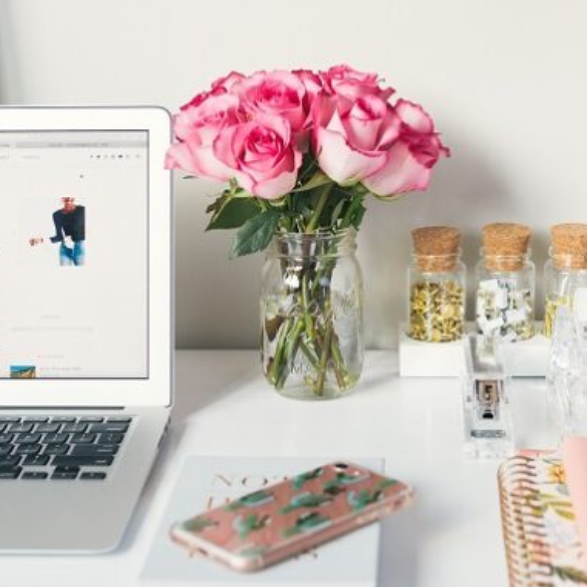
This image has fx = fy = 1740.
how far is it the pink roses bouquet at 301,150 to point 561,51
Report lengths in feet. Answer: approx. 0.8 ft
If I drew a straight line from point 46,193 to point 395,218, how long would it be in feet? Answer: approx. 0.9 ft
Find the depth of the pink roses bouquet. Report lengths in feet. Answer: approx. 3.9 ft
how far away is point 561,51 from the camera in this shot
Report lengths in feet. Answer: approx. 4.3 ft
